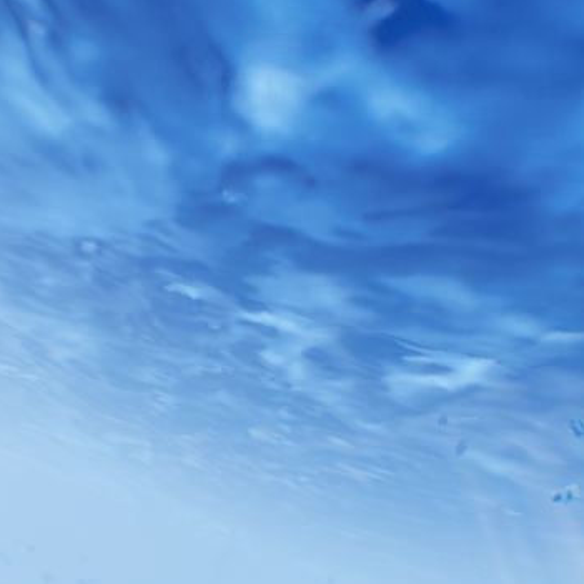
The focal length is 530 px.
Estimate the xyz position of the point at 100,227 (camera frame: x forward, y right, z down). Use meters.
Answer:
(13.33, -4.99, -1.65)

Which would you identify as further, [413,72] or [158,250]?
[158,250]

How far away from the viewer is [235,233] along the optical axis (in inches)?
481

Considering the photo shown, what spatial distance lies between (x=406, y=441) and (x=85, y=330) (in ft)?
41.5

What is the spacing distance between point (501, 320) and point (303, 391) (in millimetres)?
7943

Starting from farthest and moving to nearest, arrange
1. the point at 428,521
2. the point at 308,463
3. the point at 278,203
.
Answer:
the point at 428,521 > the point at 308,463 > the point at 278,203

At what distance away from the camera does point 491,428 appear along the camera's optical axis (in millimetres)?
17072

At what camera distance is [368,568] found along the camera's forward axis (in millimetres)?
47838

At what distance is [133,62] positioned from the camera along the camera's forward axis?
9.04 m

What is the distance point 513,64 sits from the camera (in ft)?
25.7

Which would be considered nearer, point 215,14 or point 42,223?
point 215,14

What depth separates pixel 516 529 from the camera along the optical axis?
25083 mm

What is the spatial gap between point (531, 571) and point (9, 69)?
34.4 m

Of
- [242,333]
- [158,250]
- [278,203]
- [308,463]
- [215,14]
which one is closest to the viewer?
[215,14]

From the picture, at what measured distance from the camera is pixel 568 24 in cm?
733

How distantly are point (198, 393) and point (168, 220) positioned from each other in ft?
36.5

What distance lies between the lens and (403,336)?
14041mm

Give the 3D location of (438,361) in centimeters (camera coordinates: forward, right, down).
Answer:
(1462, 370, 191)

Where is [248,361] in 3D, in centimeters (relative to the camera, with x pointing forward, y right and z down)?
(1778, -155, 241)

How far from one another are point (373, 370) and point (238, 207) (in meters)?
7.01

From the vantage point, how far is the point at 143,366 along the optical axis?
20.9m

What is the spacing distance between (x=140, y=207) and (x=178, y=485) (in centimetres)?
3460

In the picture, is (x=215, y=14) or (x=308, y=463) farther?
(x=308, y=463)
